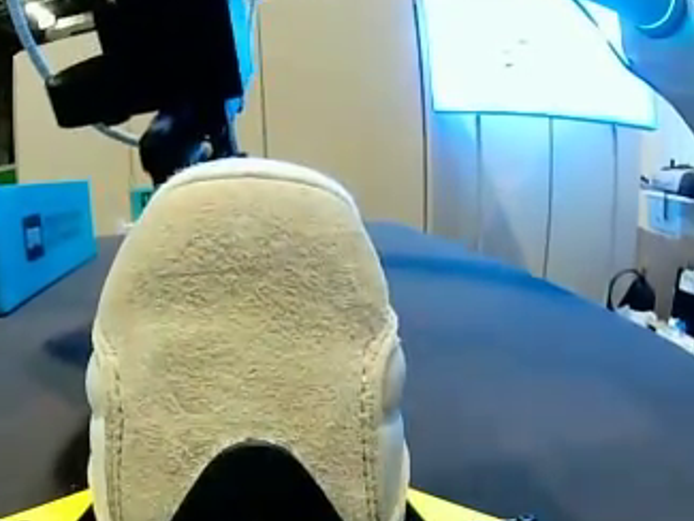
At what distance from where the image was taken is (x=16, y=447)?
0.545ft

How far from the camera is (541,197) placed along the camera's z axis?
2.465 meters

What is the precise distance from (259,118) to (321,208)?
2307 millimetres

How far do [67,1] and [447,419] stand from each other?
21.725 ft

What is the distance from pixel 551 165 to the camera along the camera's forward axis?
2.429 m

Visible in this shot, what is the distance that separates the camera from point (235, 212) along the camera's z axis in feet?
0.317

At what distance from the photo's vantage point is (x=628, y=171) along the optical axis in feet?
6.869

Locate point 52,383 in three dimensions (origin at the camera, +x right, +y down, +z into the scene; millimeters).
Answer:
(-189, 77, 239)

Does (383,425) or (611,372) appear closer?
(383,425)

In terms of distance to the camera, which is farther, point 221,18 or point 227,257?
point 221,18

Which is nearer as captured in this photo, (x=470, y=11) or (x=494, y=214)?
(x=470, y=11)

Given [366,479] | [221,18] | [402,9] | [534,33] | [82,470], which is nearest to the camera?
[366,479]

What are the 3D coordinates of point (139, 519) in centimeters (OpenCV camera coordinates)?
(-4.1, 5.3, 7.4)

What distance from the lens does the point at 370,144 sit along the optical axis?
88.70 inches

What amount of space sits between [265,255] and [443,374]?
0.698 ft

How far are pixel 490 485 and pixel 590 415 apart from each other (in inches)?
3.93

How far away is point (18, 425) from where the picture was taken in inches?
7.31

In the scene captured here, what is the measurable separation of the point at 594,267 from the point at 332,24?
2079 millimetres

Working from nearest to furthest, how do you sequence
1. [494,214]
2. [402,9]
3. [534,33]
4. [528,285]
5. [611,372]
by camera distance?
[611,372] → [528,285] → [534,33] → [402,9] → [494,214]

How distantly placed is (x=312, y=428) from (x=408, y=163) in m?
2.278

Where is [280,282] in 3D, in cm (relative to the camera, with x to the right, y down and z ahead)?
(-1.4, 0.5, 9.5)

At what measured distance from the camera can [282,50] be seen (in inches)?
85.29

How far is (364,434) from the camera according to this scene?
9.1 cm
